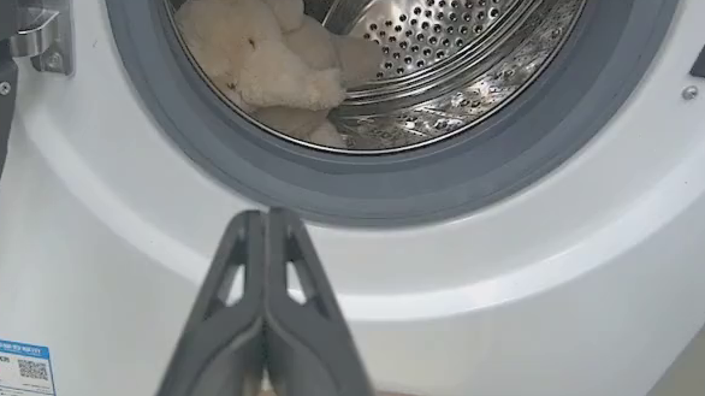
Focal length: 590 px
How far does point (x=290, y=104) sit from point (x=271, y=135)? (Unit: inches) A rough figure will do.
2 in

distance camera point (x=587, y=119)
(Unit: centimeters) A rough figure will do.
40 cm

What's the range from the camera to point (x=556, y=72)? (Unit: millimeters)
424 mm

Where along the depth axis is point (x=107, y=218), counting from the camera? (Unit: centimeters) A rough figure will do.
42 cm

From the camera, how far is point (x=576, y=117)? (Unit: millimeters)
398 mm

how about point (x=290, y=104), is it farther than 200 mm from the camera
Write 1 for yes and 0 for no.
1

